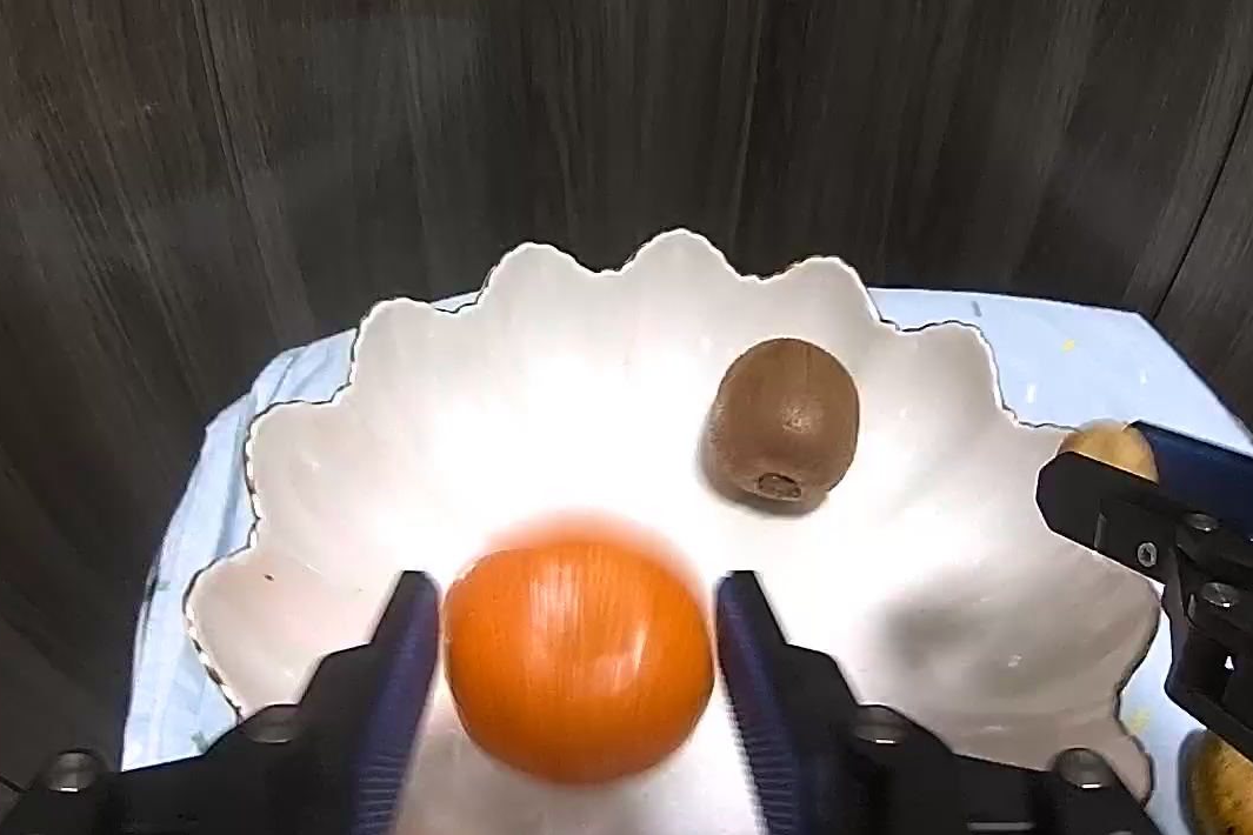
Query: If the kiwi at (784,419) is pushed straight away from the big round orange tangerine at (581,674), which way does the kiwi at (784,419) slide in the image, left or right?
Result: right
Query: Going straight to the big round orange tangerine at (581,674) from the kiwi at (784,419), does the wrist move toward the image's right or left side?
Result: left
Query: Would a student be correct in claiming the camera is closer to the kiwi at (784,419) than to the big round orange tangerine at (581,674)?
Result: no
